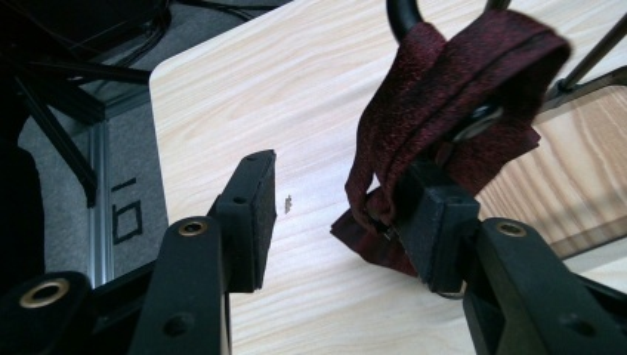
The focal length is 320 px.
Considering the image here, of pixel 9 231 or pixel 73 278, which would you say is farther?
pixel 9 231

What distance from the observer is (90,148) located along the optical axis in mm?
1169

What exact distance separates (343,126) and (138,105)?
1.155 m

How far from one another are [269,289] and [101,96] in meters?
1.343

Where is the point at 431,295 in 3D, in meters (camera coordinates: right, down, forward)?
(0.083, 0.083, 0.225)

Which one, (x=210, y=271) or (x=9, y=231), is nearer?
(x=210, y=271)

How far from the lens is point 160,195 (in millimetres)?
1037

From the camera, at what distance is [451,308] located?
0.720ft

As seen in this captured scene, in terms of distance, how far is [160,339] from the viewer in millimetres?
49

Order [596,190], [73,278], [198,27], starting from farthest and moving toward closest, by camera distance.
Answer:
[198,27]
[596,190]
[73,278]

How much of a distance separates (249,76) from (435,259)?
0.966ft

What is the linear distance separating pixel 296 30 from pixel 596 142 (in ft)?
0.910

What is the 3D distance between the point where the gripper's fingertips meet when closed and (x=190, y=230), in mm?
55

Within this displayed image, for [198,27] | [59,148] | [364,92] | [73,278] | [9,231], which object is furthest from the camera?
[198,27]

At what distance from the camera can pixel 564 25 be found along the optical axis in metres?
0.270

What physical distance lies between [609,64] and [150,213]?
1.102 meters

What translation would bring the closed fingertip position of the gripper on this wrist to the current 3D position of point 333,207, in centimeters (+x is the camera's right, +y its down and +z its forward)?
(0.6, 2.3, 15.1)

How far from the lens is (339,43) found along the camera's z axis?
0.318 m

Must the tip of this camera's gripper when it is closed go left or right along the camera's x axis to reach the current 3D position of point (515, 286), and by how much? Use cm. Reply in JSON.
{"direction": "right", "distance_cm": 2.7}

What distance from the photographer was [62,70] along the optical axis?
101.9 cm

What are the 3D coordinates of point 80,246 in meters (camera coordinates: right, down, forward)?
(-0.764, 0.224, 1.043)

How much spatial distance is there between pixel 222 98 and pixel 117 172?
0.983m

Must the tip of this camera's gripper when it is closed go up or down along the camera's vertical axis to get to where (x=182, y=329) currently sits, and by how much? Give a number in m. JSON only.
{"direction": "down", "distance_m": 0.023}

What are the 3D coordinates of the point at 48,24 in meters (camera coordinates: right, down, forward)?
(-0.896, -0.517, 1.075)

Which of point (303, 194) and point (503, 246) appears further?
point (303, 194)

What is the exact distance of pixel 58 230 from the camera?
3.564 ft

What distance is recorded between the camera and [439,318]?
219 mm
